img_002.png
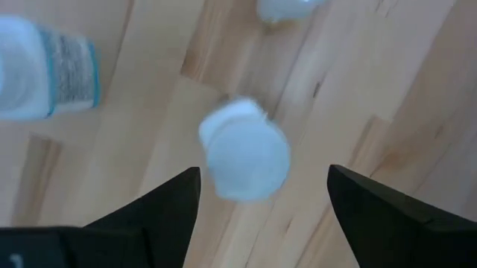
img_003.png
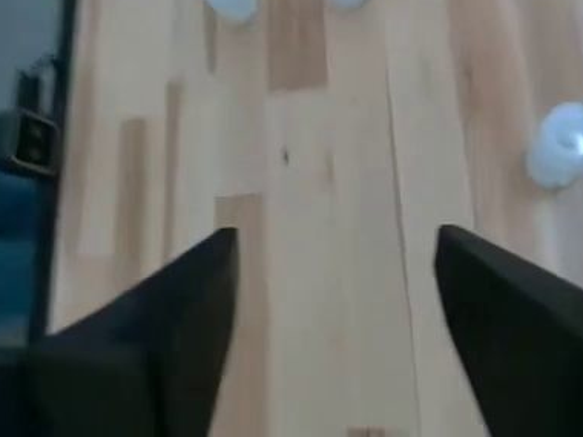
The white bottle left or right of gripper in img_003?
right
